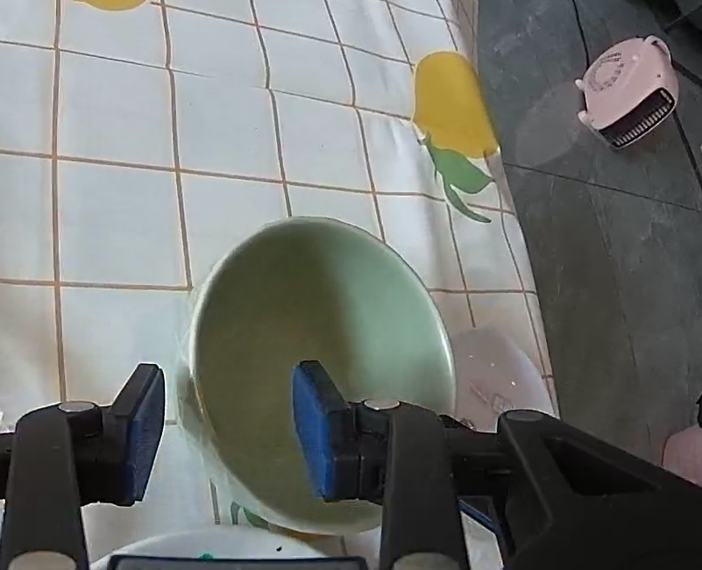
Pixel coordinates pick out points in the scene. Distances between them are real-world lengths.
As the crow flies, point [28, 294] to point [270, 39] is 17 centimeters.
Between point [28, 294] and point [545, 73], the one lying at greater depth is point [545, 73].
The camera sees point [679, 276] at a depth of 144 centimeters.
